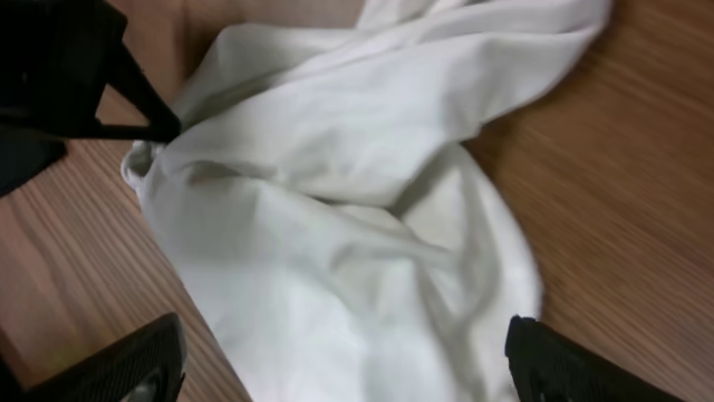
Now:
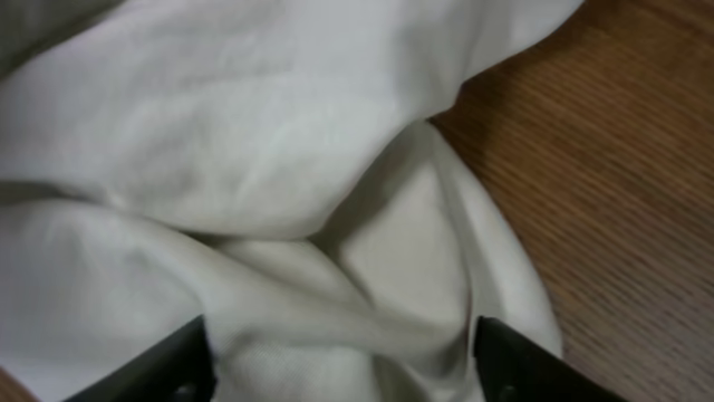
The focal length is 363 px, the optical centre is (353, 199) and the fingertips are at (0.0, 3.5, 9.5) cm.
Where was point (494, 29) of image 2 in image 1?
[504, 93]
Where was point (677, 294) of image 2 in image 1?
[626, 267]
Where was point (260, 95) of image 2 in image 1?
[363, 124]
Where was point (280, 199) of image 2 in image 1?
[369, 180]
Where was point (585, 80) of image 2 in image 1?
[564, 123]
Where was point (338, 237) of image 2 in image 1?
[401, 209]
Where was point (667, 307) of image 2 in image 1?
[618, 274]
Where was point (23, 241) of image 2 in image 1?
[228, 197]
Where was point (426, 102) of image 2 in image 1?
[457, 131]
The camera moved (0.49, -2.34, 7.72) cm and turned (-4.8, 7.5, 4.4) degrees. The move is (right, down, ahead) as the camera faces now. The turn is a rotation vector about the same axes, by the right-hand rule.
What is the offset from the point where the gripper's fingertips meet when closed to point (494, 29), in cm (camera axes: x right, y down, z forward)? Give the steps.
Same point in image 1: (504, 93)
Lens distortion: small
Without the rotation = (504, 93) rotated by (4.8, -7.5, -4.4) degrees = (445, 55)
Disparity in x = 445 - 494 = -49 px
Pixels from centre = 445 - 353 = 92 px
Depth = (focal length * move right - pixels from centre * move ahead) / disparity = (363 * 0.49 - 92 * 7.72) / (-49) = (177.87 - 710.24) / (-49) = -532.37 / (-49) = 10.9 cm
Right of the camera = (x - centre x) * depth / focal length = (494 - 353) * 10.9 / 363 = 4.2 cm
Down from the camera = (y - centre y) * depth / focal length = (29 - 199) * 10.9 / 363 = -5.1 cm
From the fingertips = (right, down, depth) - fingertips = (4.2, -5.1, 10.9) - (0.0, 3.5, 9.5) = (4.2, -8.6, 1.4) cm
Between the fingers? no
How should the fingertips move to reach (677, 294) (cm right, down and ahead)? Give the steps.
Same point in image 1: (626, 267)
Lens distortion: small
Without the rotation = (626, 267) rotated by (4.8, -7.5, -4.4) degrees = (559, 214)
Disparity in x = 559 - 677 = -118 px
Pixels from centre = 559 - 353 = 206 px
Depth = (focal length * move right - pixels from centre * move ahead) / disparity = (363 * 0.49 - 206 * 7.72) / (-118) = (177.87 - 1590.32) / (-118) = -1412.45 / (-118) = 12.0 cm
Right of the camera: about 10.9 cm
Down from the camera: about 3.1 cm
From the fingertips = (right, down, depth) - fingertips = (10.9, 3.1, 12.0) - (0.0, 3.5, 9.5) = (10.9, -0.4, 2.5) cm
Between the fingers? no
